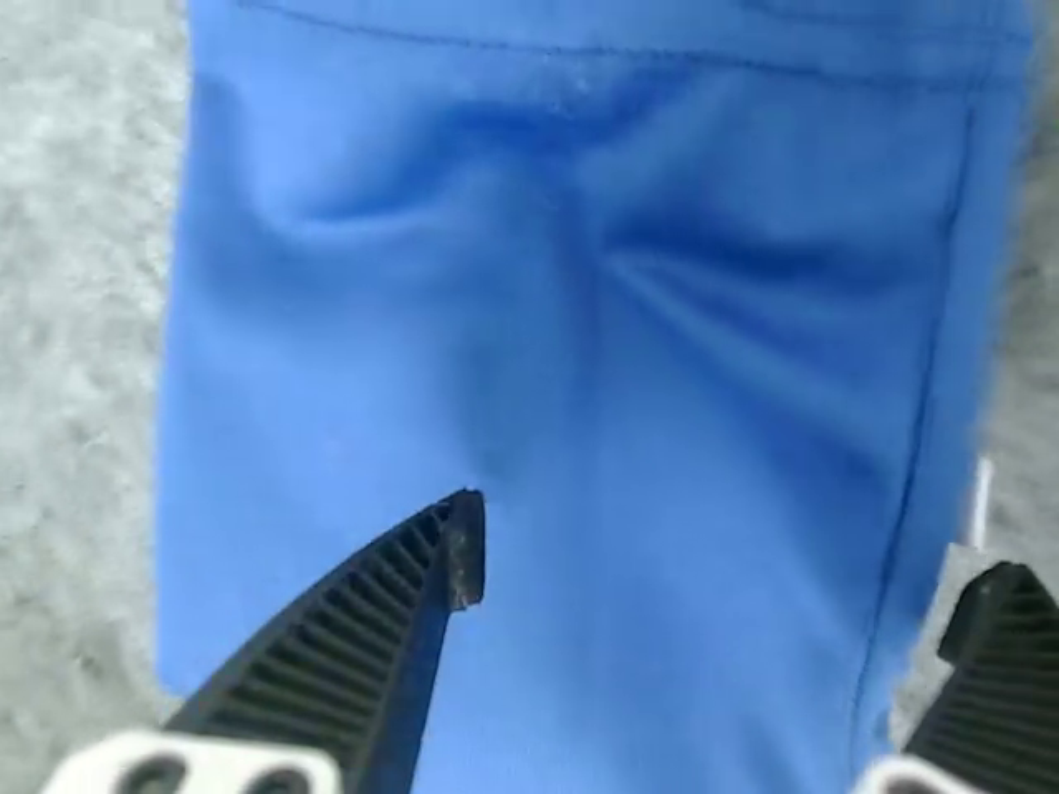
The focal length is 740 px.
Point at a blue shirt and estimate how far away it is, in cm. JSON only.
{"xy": [627, 331], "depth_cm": 14.3}
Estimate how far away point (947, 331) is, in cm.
13.9
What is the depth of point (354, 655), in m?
0.093
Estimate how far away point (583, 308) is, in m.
0.145
